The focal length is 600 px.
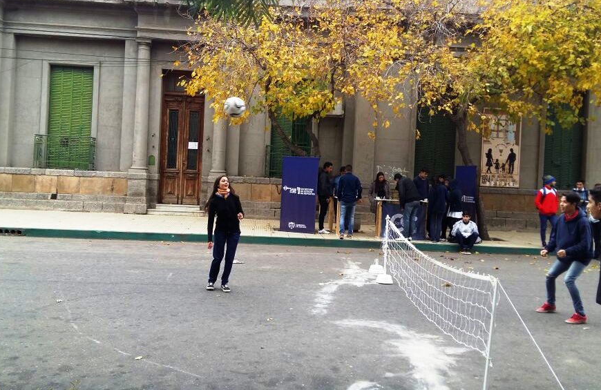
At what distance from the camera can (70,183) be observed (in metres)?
19.5

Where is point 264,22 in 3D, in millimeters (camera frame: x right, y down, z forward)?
(-867, -4133, 14416)

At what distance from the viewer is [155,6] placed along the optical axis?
19054mm

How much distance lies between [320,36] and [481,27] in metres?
4.37

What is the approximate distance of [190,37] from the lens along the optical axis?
1862cm

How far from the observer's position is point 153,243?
1424cm

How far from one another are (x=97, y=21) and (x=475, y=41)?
40.0 ft

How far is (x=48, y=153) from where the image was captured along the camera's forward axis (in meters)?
19.9

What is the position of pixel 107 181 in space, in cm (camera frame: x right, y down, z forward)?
(-626, -43, 1960)

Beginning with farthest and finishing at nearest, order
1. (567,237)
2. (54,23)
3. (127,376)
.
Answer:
(54,23), (567,237), (127,376)

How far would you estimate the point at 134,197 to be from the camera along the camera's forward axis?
19351mm

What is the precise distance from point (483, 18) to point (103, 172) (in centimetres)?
1251

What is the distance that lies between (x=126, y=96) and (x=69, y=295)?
12.8 m

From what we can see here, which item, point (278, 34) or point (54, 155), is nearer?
point (278, 34)

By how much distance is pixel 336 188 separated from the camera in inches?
637

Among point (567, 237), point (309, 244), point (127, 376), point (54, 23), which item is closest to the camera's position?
point (127, 376)

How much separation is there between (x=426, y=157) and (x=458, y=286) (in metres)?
11.3

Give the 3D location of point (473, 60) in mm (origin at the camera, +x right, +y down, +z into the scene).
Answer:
(4438, -3454, 15415)

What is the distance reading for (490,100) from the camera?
16.3m

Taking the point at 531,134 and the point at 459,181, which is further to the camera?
the point at 531,134

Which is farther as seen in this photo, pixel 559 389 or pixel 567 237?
pixel 567 237

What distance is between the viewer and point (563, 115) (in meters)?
16.2

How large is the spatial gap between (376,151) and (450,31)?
4613 millimetres
